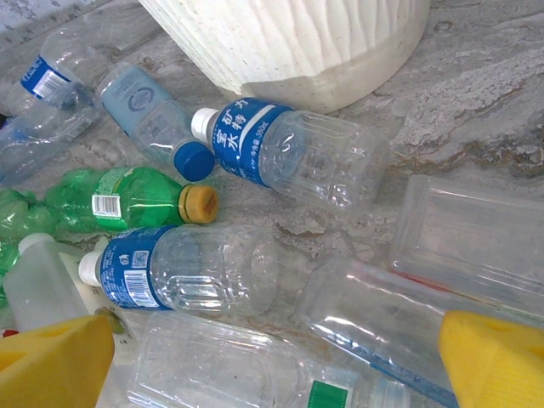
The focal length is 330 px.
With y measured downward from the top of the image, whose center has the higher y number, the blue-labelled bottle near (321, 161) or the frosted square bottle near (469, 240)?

The frosted square bottle

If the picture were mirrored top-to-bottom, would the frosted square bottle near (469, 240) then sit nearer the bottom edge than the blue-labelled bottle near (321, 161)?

No

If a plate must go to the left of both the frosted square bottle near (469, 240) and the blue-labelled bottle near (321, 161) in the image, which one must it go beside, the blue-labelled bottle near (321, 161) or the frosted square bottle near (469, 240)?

The blue-labelled bottle

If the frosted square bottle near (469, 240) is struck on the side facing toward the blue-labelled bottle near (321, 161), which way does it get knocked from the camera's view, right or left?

Right

